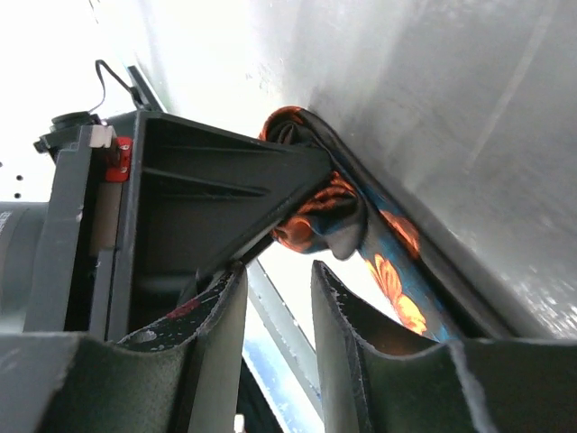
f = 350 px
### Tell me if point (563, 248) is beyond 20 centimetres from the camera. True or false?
false

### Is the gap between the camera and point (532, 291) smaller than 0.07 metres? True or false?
false

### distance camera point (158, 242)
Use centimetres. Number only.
12.4

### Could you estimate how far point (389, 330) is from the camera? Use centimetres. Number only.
7.9

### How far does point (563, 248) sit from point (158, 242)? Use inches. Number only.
4.8

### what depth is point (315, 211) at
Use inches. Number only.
5.8

